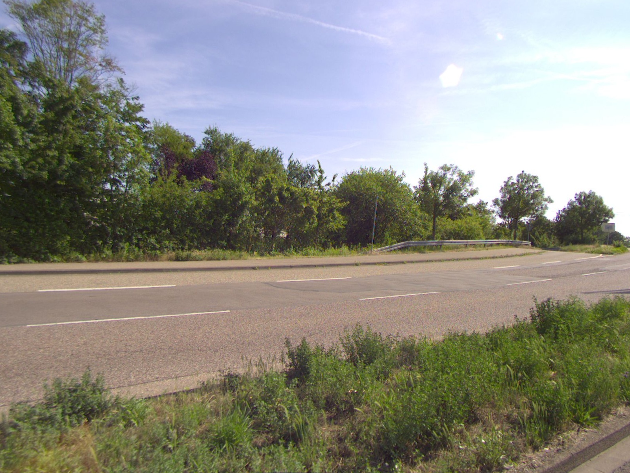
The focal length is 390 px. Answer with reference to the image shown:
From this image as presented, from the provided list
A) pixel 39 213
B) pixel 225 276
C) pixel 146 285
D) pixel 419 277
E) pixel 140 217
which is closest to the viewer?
pixel 146 285

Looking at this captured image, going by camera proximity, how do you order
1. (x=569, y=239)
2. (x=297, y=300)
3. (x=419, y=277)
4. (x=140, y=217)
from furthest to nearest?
(x=569, y=239) > (x=140, y=217) > (x=419, y=277) > (x=297, y=300)

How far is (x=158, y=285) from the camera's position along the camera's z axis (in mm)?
9309

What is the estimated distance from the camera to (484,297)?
9.06 metres

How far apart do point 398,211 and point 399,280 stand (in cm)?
2043

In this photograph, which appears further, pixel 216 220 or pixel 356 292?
pixel 216 220

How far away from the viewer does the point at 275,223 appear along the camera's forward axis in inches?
871

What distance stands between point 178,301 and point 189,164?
2379 cm

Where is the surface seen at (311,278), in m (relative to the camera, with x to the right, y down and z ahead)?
(-0.12, 1.23, 11.82)

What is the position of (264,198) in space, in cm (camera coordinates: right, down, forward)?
(-263, -188, 2013)

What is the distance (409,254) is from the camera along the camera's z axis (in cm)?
2261

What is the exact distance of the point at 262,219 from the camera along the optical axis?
900 inches

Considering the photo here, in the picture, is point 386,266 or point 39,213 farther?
point 386,266

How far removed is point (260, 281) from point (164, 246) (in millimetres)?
7608

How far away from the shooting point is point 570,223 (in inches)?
2365

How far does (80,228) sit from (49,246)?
4.01ft

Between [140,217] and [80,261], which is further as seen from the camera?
[140,217]

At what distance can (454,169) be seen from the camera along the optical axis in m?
28.5

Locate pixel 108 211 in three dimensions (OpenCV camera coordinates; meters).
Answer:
(-8.25, -0.95, 15.04)

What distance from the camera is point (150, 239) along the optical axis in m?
15.9

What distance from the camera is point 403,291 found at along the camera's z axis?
31.3ft

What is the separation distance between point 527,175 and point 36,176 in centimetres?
4548

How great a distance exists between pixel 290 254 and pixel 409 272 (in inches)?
289
